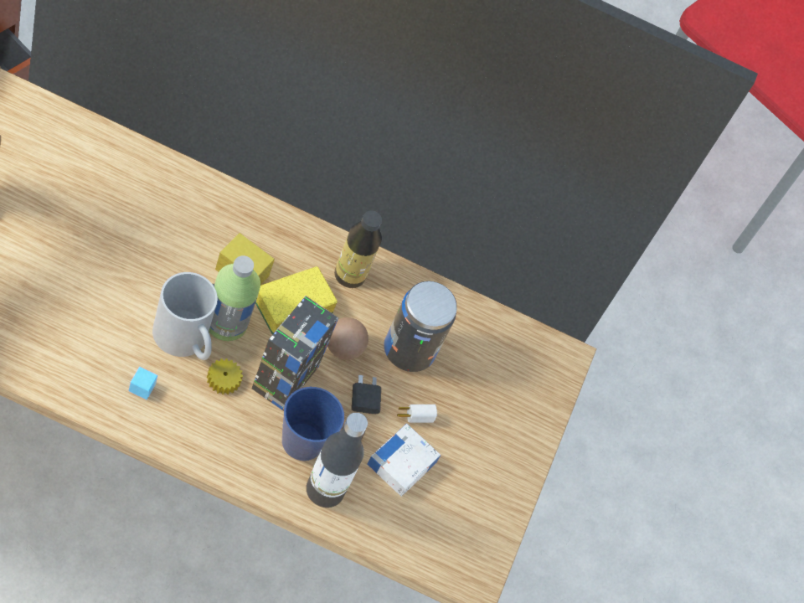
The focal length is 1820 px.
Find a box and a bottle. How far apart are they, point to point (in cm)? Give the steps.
Box: at (404, 460), depth ≈ 277.6 cm
Bottle: at (234, 299), depth ≈ 273.7 cm
Gap in the image plane ≈ 35.3 cm
Depth gap = 277.6 - 273.7 = 3.9 cm
Straight-line distance = sqrt(gap in the image plane^2 + depth gap^2) = sqrt(35.3^2 + 3.9^2) = 35.5 cm
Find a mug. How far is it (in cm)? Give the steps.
Position in the image: (185, 316)
Opposite edges: (179, 356), (190, 272)
Size in pixels = sqrt((190 - 179)^2 + (356 - 272)^2) = 85 px
True size ≈ 13.3 cm
Distance from the camera = focal length * true size / size in pixels = 1820 * 13.3 / 85 = 284.8 cm
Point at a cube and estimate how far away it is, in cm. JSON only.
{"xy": [142, 383], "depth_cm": 273.8}
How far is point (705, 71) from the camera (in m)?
2.690
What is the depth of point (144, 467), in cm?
365.7
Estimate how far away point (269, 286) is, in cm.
286.5
